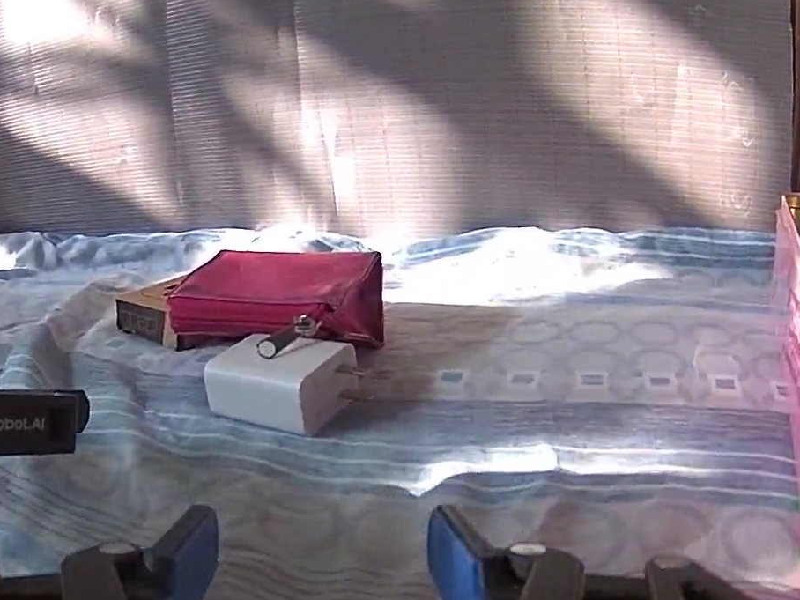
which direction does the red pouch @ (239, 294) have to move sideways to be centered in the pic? Right
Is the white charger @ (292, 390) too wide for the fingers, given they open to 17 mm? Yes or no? Yes
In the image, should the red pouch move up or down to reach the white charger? Down
